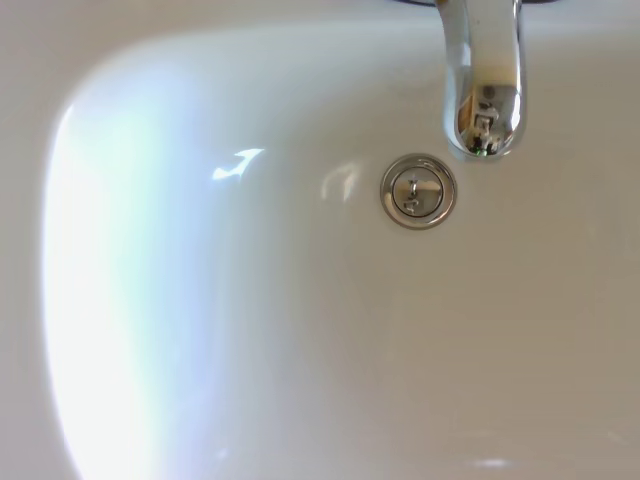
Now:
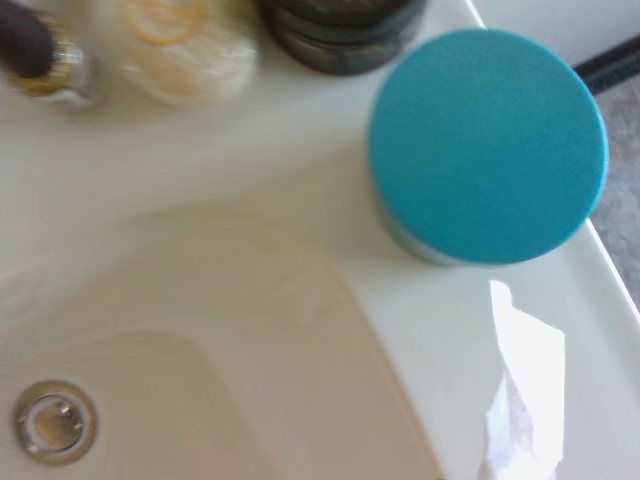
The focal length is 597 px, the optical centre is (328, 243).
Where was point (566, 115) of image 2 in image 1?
out of view
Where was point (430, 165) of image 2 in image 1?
out of view
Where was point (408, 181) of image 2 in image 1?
out of view
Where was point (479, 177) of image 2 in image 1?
out of view
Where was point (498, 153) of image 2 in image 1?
out of view
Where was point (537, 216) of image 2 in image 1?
out of view
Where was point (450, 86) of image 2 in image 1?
out of view
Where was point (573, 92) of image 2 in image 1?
out of view
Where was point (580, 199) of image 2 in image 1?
out of view
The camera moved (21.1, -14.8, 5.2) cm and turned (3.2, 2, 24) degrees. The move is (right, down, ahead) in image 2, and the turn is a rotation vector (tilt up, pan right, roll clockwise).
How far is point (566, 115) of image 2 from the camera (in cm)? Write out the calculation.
Match in image 1: out of view, so can't triangulate
Depth ≈ 18.9 cm
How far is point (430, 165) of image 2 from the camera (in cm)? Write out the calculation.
Match in image 1: out of view, so can't triangulate
Depth ≈ 18.9 cm
